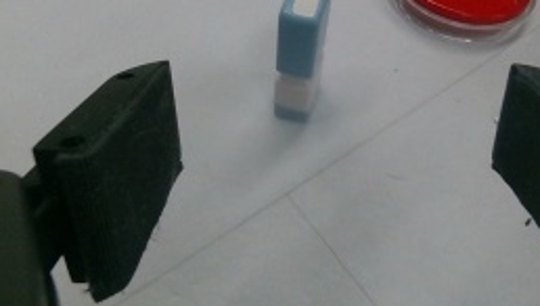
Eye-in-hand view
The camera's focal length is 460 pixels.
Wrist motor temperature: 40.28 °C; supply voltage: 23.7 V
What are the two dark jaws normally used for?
They close together to grasp and hold objects.
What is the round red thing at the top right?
A shallow, clear-rimmed red dish
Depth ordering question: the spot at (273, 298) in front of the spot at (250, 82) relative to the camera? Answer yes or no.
yes
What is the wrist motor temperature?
40.28 °C
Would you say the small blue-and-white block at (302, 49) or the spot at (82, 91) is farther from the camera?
the spot at (82, 91)
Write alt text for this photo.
A small blue and white object stands on a pale surface between two dark gripper fingers.
